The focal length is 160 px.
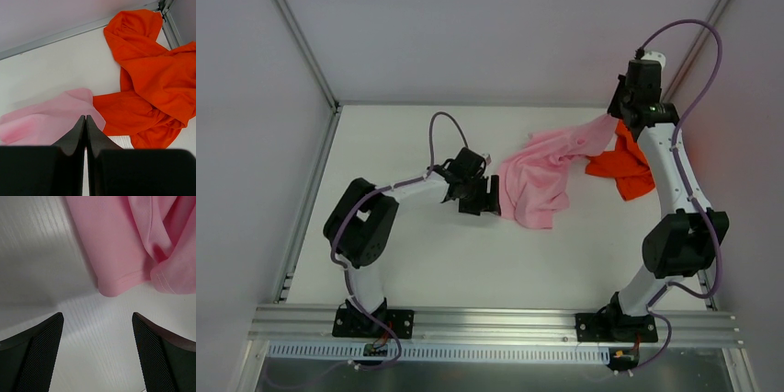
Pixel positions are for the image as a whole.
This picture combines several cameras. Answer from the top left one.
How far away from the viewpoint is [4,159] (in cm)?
3.1

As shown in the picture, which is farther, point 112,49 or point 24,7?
point 112,49

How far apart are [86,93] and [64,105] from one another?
0.219 feet

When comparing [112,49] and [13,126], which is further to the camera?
[112,49]

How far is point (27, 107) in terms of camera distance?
412 millimetres

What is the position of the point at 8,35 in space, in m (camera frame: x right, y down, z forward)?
(-0.242, -0.170, 0.411)

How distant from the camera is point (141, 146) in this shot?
0.392 metres

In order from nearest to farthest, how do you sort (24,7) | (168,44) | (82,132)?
(82,132) → (24,7) → (168,44)

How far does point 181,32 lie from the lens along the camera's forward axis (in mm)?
472

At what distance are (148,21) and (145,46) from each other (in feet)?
0.243

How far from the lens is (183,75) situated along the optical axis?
38.3 centimetres

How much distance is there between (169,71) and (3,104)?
0.438 metres

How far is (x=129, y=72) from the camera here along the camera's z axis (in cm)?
38.9

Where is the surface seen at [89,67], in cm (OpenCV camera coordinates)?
(-2.4, -8.5, 44.2)

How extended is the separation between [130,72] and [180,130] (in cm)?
18.5

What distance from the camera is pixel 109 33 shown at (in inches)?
17.67

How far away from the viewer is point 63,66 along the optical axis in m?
0.444
